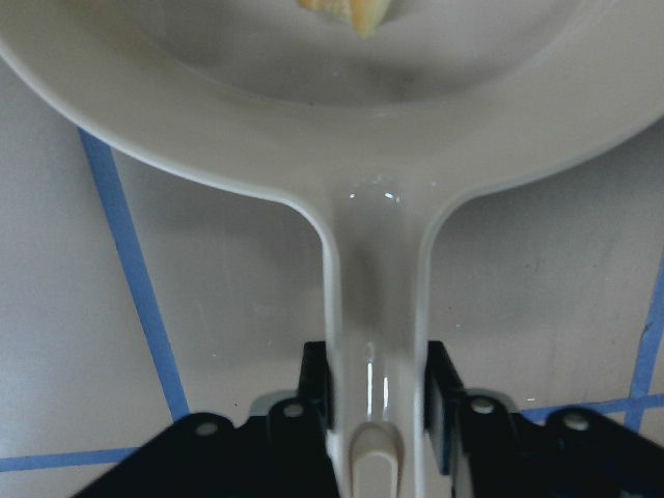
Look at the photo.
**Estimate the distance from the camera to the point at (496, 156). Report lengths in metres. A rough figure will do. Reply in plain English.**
The distance from the camera to the point at (496, 156) comes out to 0.15 m.

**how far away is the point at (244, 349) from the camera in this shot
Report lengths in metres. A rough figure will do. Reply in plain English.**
Measured from the camera, the point at (244, 349) is 0.23 m away.

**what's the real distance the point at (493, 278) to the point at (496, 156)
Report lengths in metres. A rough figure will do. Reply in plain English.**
The point at (493, 278) and the point at (496, 156) sit about 0.08 m from each other.

